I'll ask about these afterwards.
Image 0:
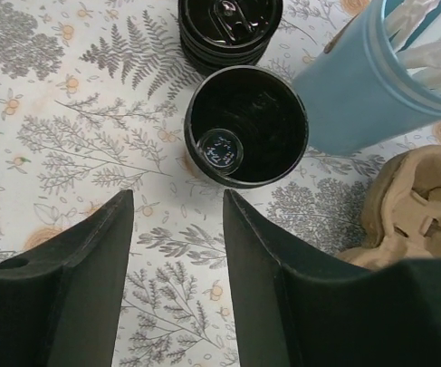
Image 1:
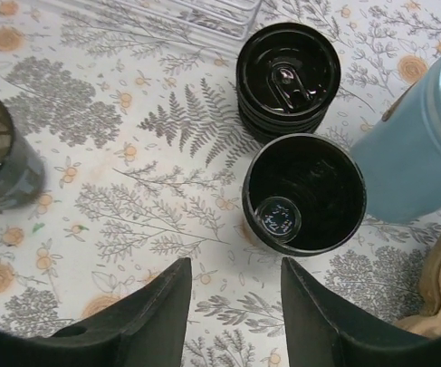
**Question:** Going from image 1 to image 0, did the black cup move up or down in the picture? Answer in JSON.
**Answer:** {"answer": "up"}

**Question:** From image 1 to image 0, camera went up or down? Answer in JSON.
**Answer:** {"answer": "down"}

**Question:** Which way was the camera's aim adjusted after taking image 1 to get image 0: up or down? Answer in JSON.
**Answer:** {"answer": "down"}

